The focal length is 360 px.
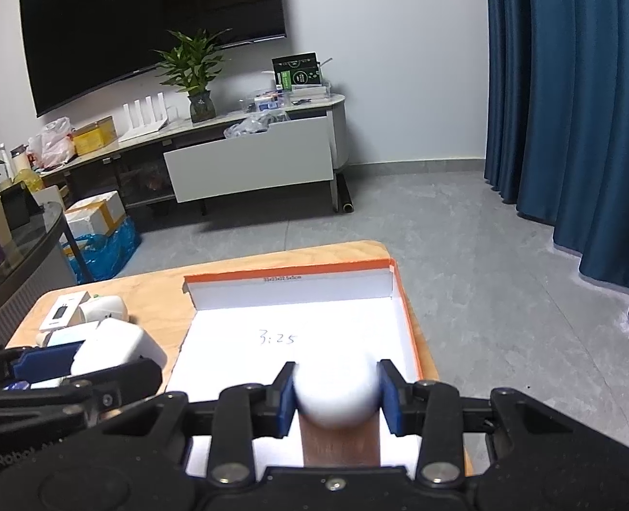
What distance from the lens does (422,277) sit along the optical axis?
3.395 ft

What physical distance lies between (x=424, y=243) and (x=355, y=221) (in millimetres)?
300

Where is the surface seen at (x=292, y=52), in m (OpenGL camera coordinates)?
(-0.110, 0.917, -1.441)

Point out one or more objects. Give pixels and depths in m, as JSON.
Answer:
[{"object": "white-capped brown bottle", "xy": [336, 397], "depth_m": 0.100}]

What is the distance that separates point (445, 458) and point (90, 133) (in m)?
1.83

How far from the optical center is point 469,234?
1210 millimetres

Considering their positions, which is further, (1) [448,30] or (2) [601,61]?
(1) [448,30]

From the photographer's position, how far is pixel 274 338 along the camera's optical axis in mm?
346

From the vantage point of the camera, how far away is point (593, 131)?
2.653 feet

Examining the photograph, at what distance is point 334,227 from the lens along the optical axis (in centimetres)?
135.8

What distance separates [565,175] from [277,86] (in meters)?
1.20

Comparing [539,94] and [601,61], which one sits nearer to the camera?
[601,61]

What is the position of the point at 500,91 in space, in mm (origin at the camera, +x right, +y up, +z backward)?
(771, 718, -1273)

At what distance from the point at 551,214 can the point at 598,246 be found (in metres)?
0.37

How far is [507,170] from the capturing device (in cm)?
136.0

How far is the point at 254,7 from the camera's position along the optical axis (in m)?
1.27

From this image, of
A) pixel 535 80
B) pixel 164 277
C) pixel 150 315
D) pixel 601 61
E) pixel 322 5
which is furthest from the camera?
pixel 322 5

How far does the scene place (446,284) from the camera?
99.5cm
